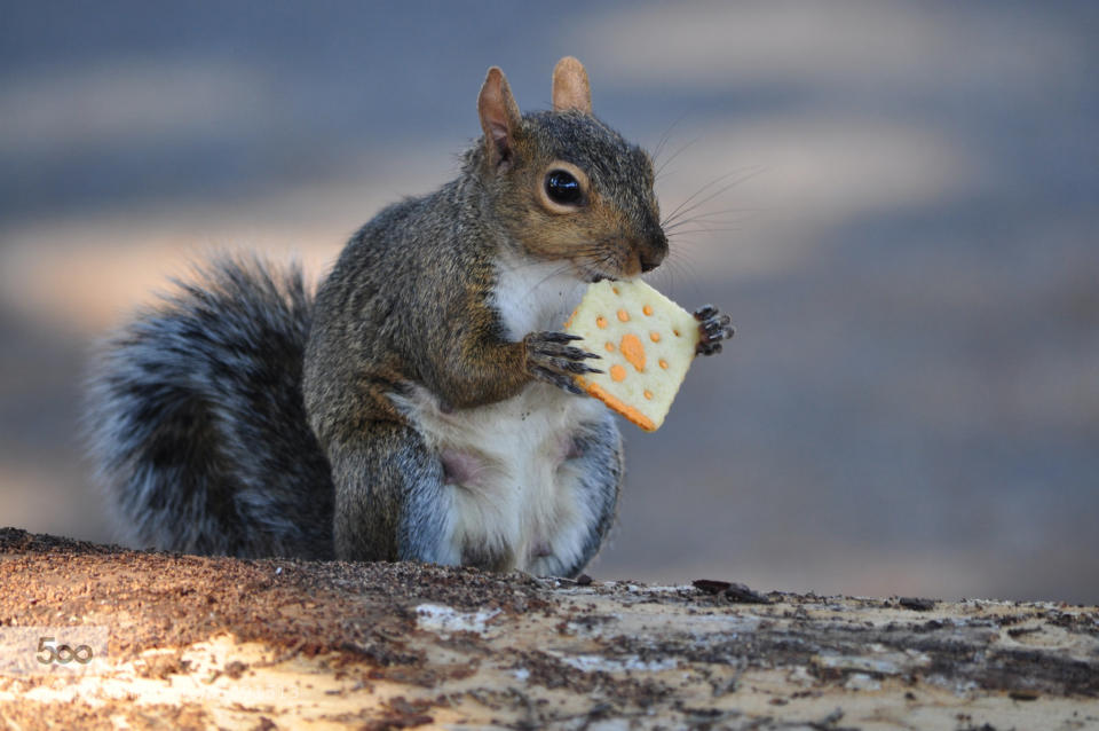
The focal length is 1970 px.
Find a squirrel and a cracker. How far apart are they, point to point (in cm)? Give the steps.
Squirrel: pixel (396, 369), depth ≈ 71.0 cm
Cracker: pixel (634, 348), depth ≈ 67.3 cm
Gap in the image plane ≈ 8.5 cm
Depth gap = 71.0 - 67.3 = 3.7 cm
Total distance = sqrt(gap in the image plane^2 + depth gap^2) = sqrt(8.5^2 + 3.7^2) = 9.3 cm
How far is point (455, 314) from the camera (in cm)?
68.6
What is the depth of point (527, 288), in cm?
68.8
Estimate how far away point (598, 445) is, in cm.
72.9
